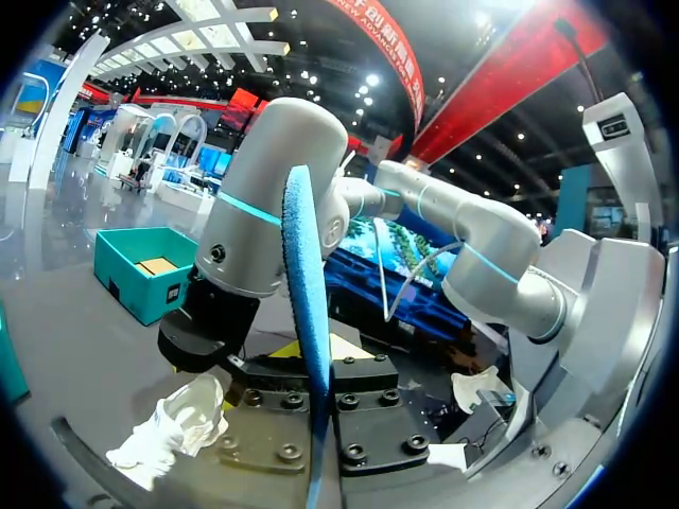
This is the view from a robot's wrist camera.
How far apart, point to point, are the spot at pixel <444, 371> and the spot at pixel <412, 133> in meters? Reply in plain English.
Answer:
I get 5.262 metres.
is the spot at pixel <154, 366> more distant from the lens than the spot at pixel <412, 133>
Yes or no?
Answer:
No.
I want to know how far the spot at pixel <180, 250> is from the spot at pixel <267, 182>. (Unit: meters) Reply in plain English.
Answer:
About 0.785 metres apart.
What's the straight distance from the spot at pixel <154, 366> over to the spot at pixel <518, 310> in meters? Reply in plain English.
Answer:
It's about 0.684 metres.
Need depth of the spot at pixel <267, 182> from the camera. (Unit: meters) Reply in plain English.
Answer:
Around 0.168 metres.
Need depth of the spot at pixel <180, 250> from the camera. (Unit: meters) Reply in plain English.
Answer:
The depth is 0.736 metres.
